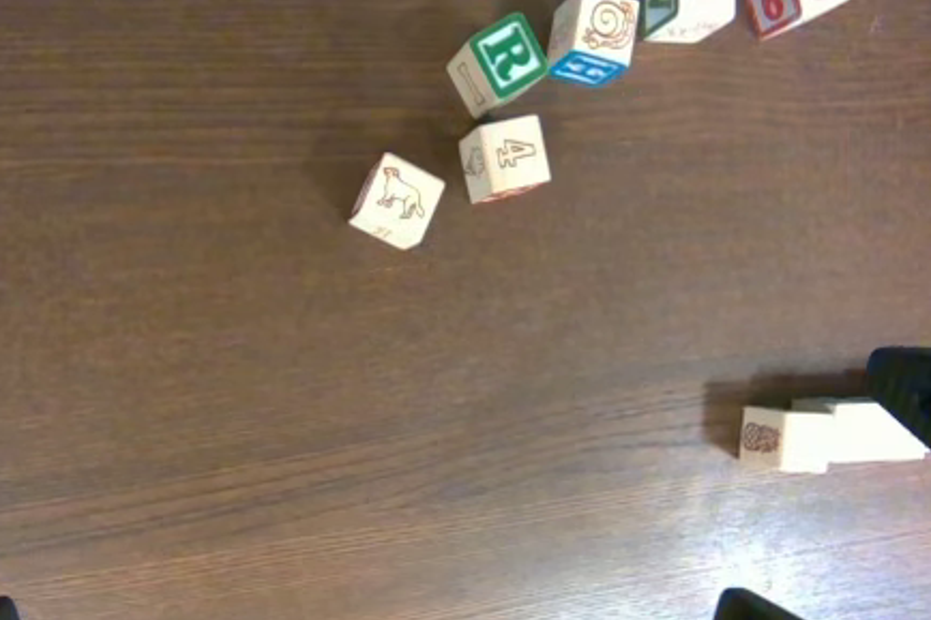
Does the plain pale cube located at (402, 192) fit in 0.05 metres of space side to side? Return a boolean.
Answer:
True
